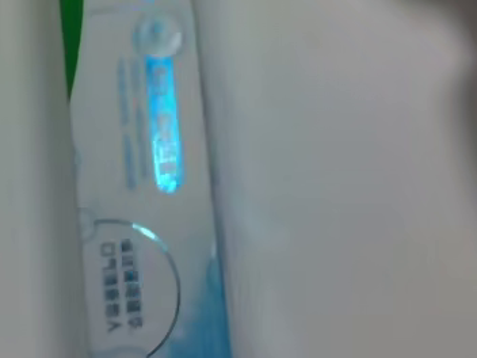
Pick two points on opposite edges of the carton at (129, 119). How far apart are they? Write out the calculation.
Physical span: about 4.4 cm
Edge pixels: (70, 125), (204, 113)
Span in the image = sqrt((204 - 70)^2 + (125 - 113)^2) = 135 px
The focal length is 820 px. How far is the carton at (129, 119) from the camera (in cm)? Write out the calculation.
Depth = focal length * physical span / span in the image = 820 * 4.4 / 135 = 26.7 cm
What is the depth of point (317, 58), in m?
0.303
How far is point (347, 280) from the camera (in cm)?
28.9
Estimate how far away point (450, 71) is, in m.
0.295
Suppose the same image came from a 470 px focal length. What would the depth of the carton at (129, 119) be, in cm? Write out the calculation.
Depth = focal length * physical span / span in the image = 470 * 4.4 / 135 = 15.3 cm
